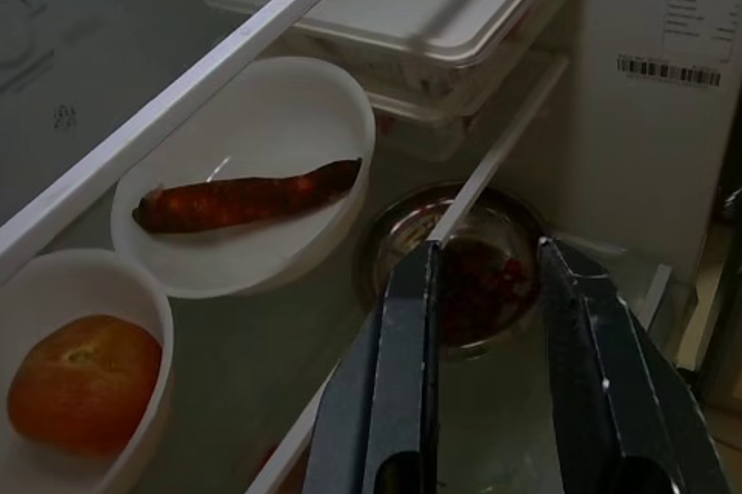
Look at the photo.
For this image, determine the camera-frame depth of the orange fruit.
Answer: It's about 26.7 centimetres away.
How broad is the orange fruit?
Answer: Approximately 6.0 centimetres.
